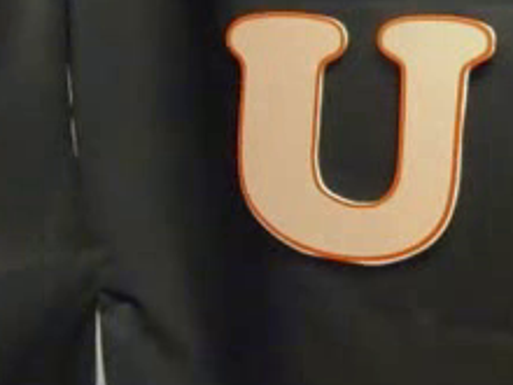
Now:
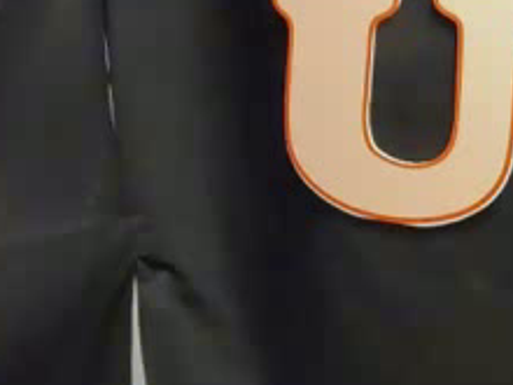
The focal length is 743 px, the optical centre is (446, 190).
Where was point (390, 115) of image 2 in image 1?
[337, 155]
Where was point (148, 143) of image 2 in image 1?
[109, 177]
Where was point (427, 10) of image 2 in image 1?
[373, 52]
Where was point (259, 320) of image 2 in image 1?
[218, 350]
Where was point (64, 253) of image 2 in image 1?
[26, 284]
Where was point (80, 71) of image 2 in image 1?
[43, 107]
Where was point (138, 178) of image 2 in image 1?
[100, 211]
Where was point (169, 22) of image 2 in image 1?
[129, 59]
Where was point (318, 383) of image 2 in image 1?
out of view
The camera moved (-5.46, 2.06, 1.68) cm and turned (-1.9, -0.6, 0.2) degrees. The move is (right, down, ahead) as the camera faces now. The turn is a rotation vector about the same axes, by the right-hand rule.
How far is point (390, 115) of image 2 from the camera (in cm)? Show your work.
Same point in image 1: (337, 155)
Lens distortion: too large to triangulate
Depth by eye ≈ 83.9 cm
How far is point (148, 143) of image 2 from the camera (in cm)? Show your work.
Same point in image 1: (109, 177)
Lens distortion: too large to triangulate
Depth by eye ≈ 91.8 cm
